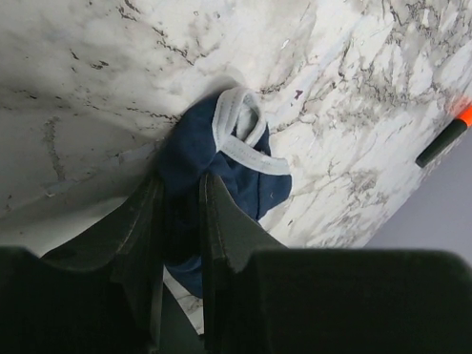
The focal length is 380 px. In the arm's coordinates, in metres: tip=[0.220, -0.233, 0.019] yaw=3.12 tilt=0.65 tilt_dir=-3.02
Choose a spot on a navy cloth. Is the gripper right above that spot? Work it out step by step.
Navy cloth: at (190, 156)
Spot straight below the gripper: (183, 181)
Offset right in the picture ≈ 0.003 m
Offset up in the picture ≈ 0.014 m
Picture right, in the arm's axes = (cos(yaw), sin(yaw)) = (cos(3.12), sin(3.12)) = (-1.000, 0.022)
Picture up, in the arm's axes = (-sin(yaw), cos(yaw)) = (-0.022, -1.000)
Move = offset right × picture right + offset up × picture up = 0.003 × (-1.000, 0.022) + 0.014 × (-0.022, -1.000) = (-0.003, -0.014) m
Target = tip + move = (0.220, -0.233) + (-0.003, -0.014) = (0.217, -0.247) m
Distance to move = √((-0.003)² + (-0.014)²) = 0.014 m
Lined up (within 0.02 m)? 0.014 < 0.02, so yes
